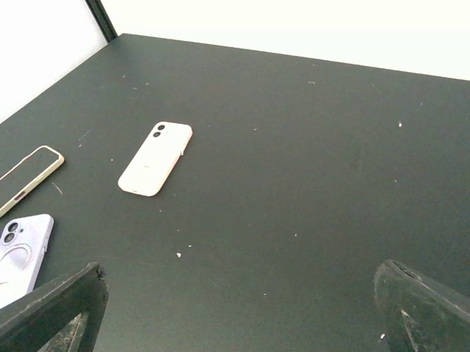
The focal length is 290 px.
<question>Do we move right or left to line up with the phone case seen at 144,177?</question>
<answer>Left, that's it.</answer>
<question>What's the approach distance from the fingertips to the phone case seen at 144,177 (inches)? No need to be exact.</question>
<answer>It's 13 in.</answer>
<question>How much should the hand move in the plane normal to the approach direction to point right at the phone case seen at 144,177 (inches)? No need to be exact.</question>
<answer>It's 6 in to the left and 5 in down in the gripper's frame.</answer>
